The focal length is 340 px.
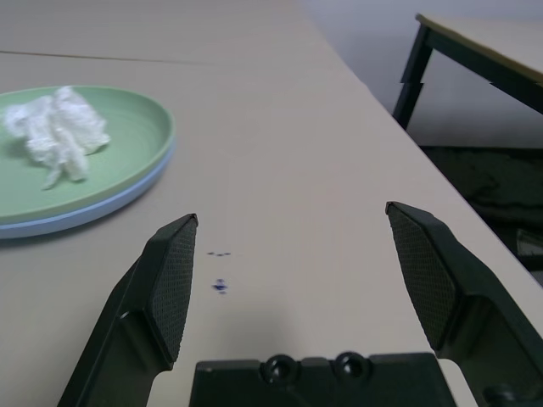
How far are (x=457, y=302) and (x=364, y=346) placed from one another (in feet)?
0.396

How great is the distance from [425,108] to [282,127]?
1.181 meters

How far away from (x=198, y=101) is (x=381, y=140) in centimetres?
21.2

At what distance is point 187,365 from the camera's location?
0.167m

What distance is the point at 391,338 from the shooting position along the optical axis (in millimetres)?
192

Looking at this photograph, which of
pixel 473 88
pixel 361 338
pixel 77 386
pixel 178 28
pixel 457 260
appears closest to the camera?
pixel 77 386

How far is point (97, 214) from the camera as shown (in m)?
0.216

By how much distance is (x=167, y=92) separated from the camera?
38.9cm

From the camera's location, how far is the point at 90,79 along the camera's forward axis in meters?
0.390

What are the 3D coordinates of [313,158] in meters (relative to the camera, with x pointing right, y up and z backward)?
(0.044, 0.044, -0.328)

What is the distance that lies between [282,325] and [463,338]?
0.119m

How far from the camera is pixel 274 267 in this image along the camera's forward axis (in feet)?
0.724

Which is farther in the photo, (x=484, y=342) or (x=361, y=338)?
(x=361, y=338)

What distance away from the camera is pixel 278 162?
0.316 meters

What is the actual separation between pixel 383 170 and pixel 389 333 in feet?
0.582

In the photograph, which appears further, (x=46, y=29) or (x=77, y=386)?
(x=46, y=29)

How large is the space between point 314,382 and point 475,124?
1.634 meters

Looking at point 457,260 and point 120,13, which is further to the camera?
point 120,13

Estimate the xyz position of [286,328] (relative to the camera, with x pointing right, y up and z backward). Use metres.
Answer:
(0.010, -0.071, -0.188)

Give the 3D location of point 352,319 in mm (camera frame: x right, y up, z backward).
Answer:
(50, -69, -199)

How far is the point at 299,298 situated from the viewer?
0.204 metres

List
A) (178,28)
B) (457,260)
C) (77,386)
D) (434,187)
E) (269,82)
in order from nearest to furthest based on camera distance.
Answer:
(77,386) → (457,260) → (434,187) → (269,82) → (178,28)

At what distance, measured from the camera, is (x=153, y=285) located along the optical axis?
0.085 meters
